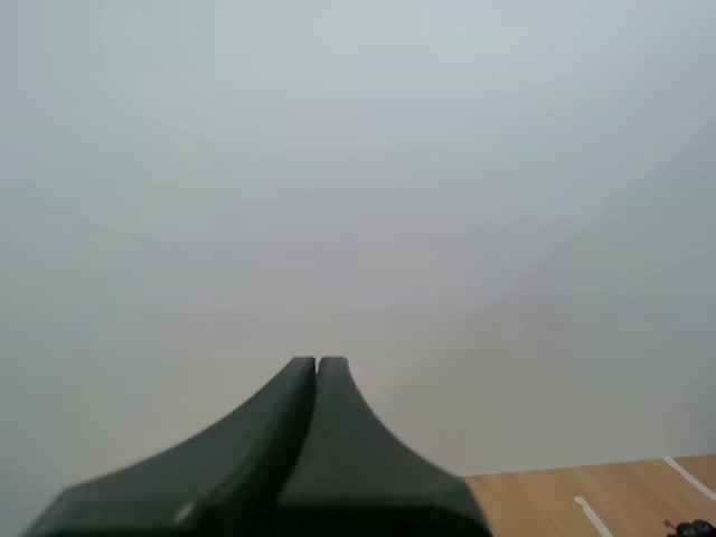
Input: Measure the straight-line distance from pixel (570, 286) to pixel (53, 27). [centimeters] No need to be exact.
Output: Roughly 64 centimeters.
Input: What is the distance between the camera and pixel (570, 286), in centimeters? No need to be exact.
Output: Close to 55 centimeters.
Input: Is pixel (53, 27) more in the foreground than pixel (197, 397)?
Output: Yes
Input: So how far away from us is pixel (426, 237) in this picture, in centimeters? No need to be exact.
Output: 52 centimeters from the camera.
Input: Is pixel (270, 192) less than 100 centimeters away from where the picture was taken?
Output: Yes
